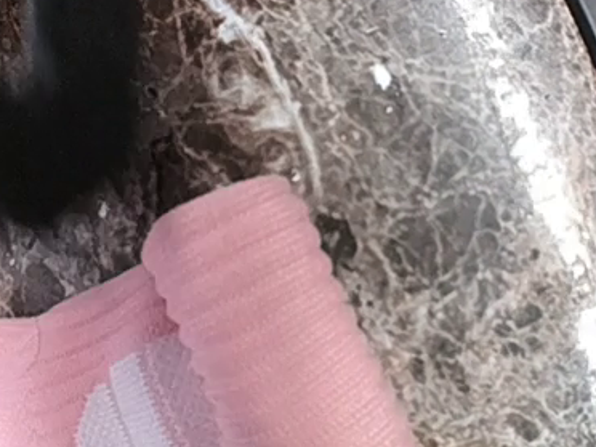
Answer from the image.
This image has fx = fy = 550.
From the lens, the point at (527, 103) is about 9.7 centimetres away.
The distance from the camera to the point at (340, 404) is 7.8 centimetres.
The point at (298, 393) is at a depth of 7.7 centimetres.
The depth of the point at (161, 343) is 10.4 centimetres.
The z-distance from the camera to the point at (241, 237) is 8.0 centimetres.
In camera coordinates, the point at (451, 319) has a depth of 10.0 centimetres.
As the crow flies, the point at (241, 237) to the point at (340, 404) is 2.8 centimetres.
